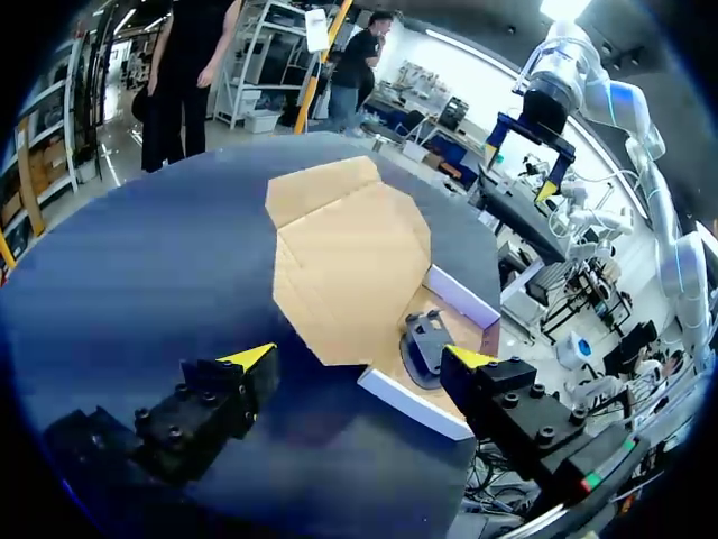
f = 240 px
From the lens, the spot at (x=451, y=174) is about 3.9 metres away.
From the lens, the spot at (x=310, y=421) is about 0.2 metres away.
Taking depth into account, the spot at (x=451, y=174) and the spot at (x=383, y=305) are 4.4 metres apart.
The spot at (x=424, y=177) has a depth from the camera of 3.3 metres.
